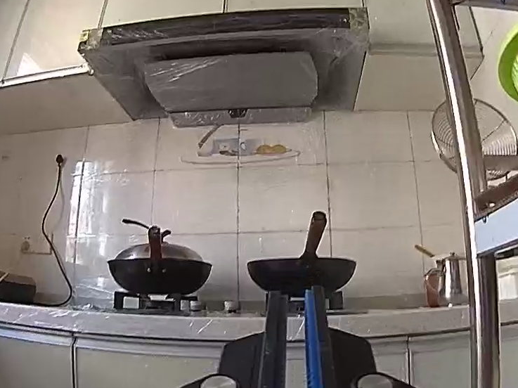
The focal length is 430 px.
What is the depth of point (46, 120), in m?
1.606
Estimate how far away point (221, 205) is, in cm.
158.1
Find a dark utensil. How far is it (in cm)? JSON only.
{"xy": [152, 267], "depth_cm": 111.4}
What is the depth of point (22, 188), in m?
1.620
